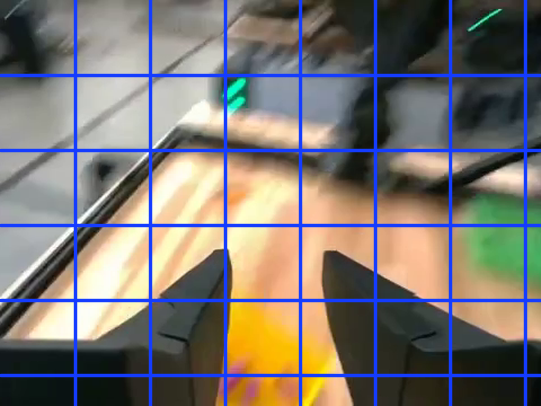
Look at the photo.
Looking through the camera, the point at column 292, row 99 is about 164.6 cm away.
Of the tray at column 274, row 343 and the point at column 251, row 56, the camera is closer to the tray at column 274, row 343.
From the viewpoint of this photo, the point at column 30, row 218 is 174.5 cm away.
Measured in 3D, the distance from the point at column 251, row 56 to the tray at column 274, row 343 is 157.5 cm.
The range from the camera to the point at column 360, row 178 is 68.7 cm.
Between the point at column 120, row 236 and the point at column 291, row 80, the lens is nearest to the point at column 120, row 236.
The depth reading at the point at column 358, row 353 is 8.1 cm.
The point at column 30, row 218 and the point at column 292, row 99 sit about 140.5 cm from each other.
